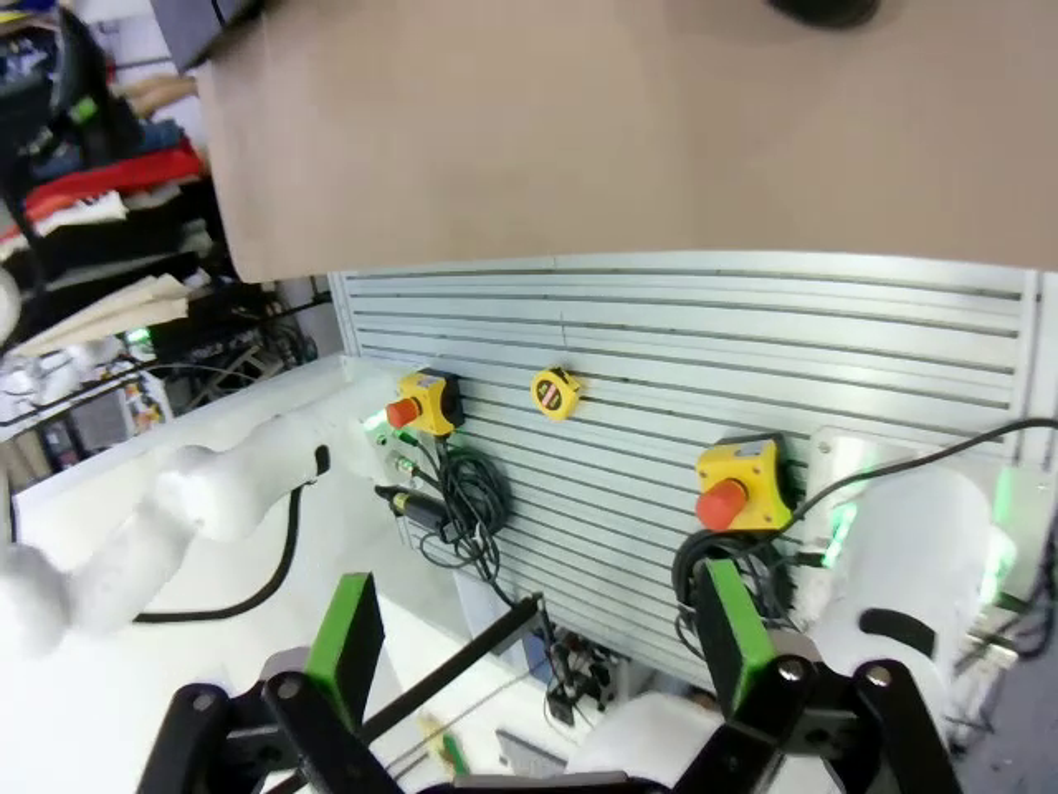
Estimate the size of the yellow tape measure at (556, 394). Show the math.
Actual span ≈ 6.0 cm
Opposite edges: (537, 375), (572, 410)
Apparent span = sqrt((572 - 537)^2 + (410 - 375)^2) = 49 px
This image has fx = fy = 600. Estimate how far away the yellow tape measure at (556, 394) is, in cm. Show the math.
Depth = focal length * actual span / apparent span = 600 * 6.0 / 49 = 73.5 cm
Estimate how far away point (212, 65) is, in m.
0.757
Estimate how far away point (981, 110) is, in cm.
22.5
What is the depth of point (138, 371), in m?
2.415
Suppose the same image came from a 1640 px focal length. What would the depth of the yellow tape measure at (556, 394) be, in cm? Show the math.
Depth = focal length * actual span / apparent span = 1640 * 6.0 / 49 = 200.8 cm
